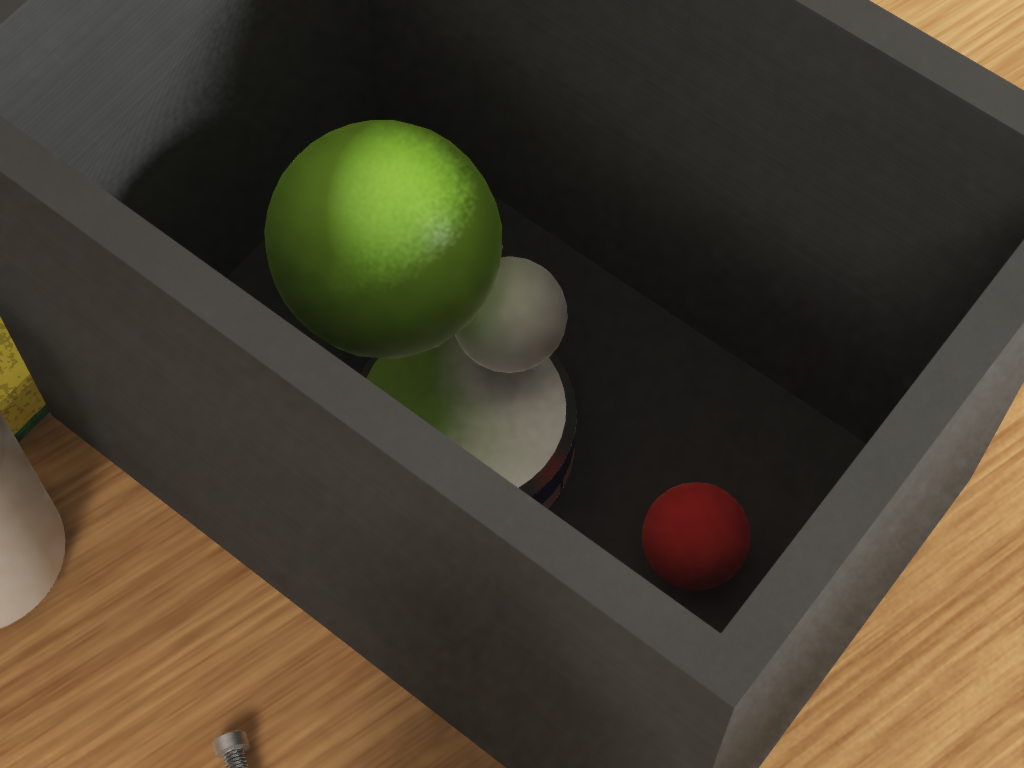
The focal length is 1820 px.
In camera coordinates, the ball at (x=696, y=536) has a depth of 0.650 m.
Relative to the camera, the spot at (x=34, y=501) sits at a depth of 0.644 m.
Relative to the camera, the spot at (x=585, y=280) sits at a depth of 0.742 m.
